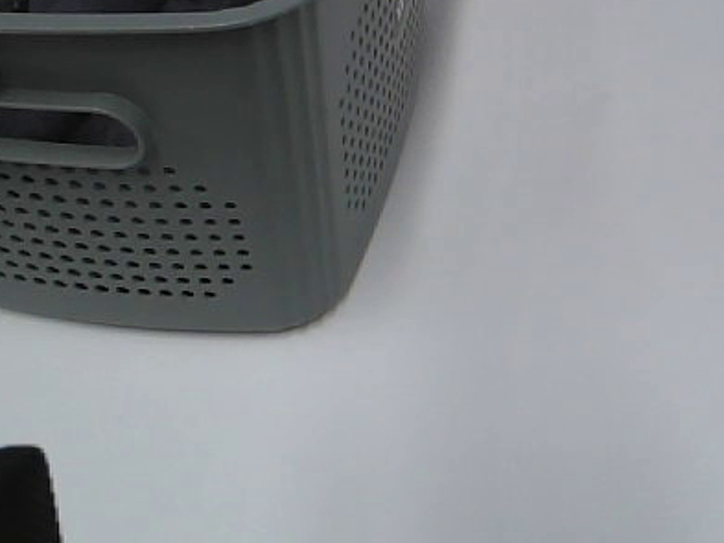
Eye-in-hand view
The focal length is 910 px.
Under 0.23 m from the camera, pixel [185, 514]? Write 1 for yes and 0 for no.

0

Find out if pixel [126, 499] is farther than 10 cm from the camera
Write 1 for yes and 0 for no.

1

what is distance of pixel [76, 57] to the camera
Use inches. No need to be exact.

12 in

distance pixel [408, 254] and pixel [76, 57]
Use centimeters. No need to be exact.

18 cm

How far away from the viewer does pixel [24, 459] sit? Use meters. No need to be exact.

0.12 m

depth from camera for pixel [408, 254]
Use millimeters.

427 mm

